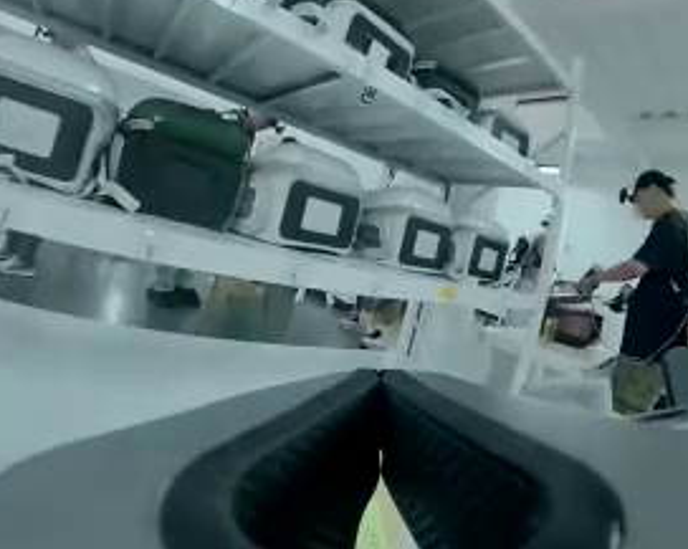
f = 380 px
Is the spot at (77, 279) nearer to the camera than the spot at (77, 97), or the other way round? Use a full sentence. Of the spot at (77, 97) and the spot at (77, 279), the shallower in depth is the spot at (77, 97).
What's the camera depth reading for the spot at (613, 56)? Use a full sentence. In this image, the depth of the spot at (613, 56) is roughly 7.5 feet.
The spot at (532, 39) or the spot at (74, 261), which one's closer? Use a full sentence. Checking the spot at (74, 261) against the spot at (532, 39), the one with less depth is the spot at (532, 39).
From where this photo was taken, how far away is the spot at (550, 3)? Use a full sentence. The camera sees the spot at (550, 3) at a depth of 6.2 feet.
